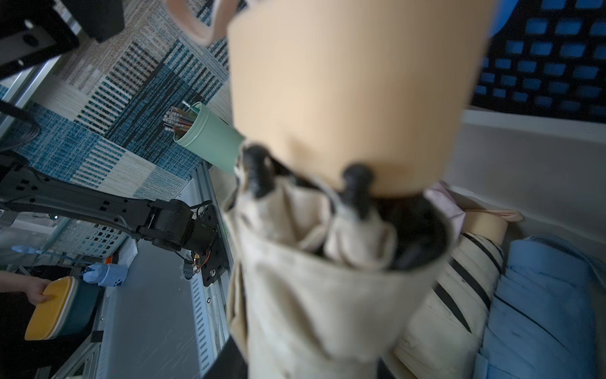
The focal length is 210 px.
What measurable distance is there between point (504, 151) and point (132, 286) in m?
0.889

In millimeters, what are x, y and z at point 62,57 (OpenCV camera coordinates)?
(-528, -269, 472)

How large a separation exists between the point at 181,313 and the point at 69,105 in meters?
0.539

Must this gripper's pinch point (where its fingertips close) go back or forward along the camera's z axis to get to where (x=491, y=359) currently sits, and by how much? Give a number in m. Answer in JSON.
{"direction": "forward", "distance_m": 0.068}

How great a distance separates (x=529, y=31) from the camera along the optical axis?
0.196 m

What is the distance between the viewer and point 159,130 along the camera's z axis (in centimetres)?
63.6

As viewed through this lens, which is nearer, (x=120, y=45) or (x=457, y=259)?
(x=457, y=259)

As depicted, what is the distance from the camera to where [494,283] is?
189 millimetres

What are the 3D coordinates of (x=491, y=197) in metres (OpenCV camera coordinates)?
(0.186, 0.009, 0.206)

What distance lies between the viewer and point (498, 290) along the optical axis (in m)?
0.183

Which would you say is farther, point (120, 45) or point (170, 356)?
point (120, 45)

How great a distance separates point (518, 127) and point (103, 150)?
0.835 meters

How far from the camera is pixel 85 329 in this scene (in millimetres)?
690

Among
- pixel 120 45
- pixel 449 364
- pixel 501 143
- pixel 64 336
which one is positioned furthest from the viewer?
pixel 64 336

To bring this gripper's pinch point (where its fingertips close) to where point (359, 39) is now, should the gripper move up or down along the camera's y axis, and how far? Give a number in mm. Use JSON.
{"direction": "up", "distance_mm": 79}

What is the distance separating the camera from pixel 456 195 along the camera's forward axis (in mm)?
226

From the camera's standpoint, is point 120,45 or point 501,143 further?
point 120,45

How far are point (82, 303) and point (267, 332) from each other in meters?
0.990

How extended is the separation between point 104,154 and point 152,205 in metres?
0.363

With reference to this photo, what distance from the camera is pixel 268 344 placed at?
5.5 centimetres

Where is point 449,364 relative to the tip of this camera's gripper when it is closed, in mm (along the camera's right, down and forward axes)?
(124, 86, 81)

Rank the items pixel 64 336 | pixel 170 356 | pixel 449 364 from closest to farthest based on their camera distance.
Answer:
pixel 449 364 < pixel 170 356 < pixel 64 336

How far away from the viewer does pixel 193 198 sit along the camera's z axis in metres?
0.667

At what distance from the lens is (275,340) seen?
0.055m

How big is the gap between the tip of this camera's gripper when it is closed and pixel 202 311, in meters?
0.445

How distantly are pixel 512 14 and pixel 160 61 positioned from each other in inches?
26.72

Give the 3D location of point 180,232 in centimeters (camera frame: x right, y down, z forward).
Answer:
(-24.0, 8.3, 42.7)
